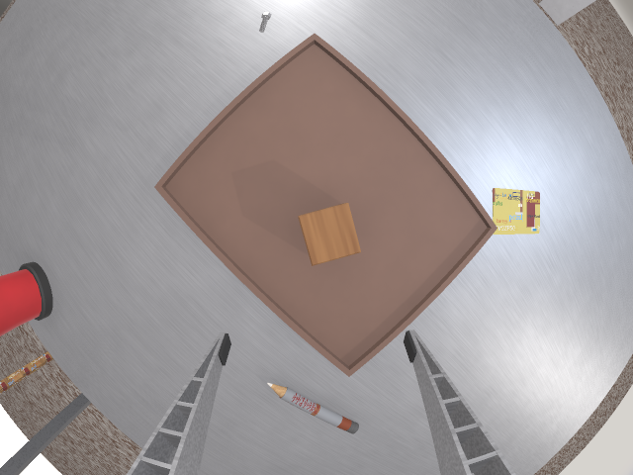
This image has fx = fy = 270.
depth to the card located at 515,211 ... 270 mm
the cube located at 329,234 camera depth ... 222 mm
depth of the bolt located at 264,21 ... 235 mm
